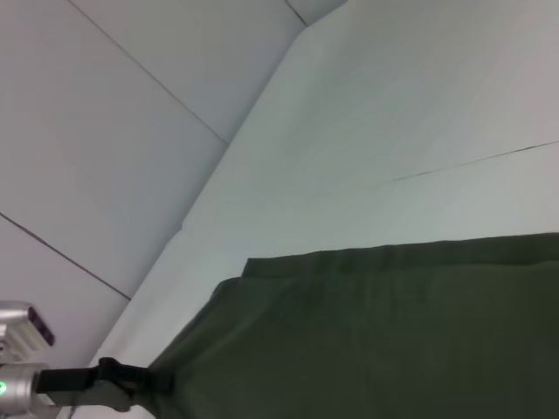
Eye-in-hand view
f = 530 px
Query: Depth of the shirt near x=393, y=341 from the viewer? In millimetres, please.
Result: 431mm
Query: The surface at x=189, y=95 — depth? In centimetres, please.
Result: 111.1cm
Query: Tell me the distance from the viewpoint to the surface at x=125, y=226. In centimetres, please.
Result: 101.8cm
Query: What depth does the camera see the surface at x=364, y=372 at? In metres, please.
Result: 0.434m
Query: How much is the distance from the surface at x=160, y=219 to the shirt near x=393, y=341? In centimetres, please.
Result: 71.8cm
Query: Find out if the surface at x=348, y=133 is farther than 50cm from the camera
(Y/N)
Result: Y
